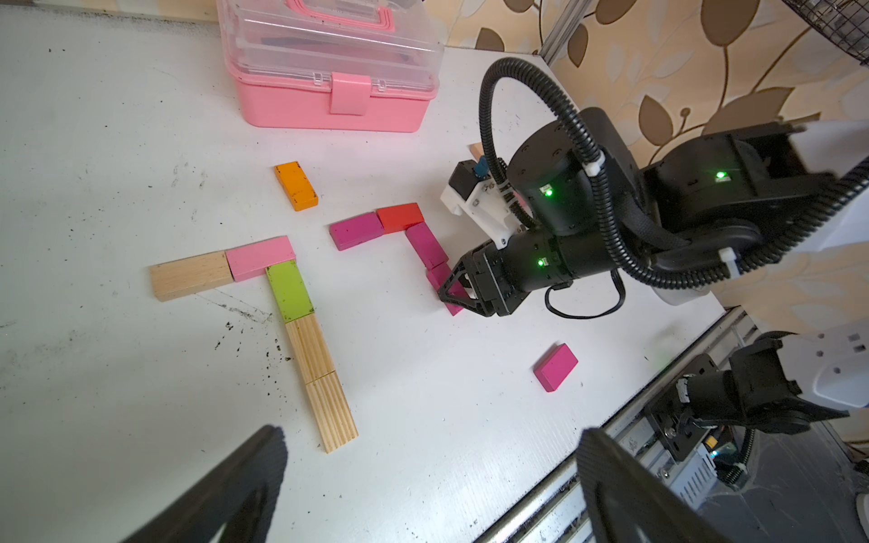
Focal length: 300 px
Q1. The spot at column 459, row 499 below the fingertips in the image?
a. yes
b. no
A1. a. yes

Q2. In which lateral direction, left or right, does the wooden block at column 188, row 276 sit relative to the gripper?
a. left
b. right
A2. a. left

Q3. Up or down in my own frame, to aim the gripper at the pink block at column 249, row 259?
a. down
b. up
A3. a. down

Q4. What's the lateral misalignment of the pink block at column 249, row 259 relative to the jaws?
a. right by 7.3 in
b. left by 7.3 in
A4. b. left by 7.3 in

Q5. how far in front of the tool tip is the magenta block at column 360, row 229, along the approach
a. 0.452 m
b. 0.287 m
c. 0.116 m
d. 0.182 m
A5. b. 0.287 m

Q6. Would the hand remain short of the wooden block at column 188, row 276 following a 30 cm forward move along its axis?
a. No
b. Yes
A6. a. No

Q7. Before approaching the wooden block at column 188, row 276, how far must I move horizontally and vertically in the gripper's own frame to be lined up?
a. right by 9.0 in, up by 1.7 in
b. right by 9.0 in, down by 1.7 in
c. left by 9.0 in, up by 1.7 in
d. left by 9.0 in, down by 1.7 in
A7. d. left by 9.0 in, down by 1.7 in

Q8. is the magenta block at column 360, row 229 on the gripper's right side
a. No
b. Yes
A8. a. No

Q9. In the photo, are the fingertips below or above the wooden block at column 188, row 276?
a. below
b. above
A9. a. below

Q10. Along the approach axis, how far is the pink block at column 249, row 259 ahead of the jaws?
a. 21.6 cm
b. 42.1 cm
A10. a. 21.6 cm

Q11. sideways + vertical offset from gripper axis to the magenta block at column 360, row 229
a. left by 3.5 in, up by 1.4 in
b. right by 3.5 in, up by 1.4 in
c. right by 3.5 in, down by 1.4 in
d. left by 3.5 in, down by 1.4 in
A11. d. left by 3.5 in, down by 1.4 in

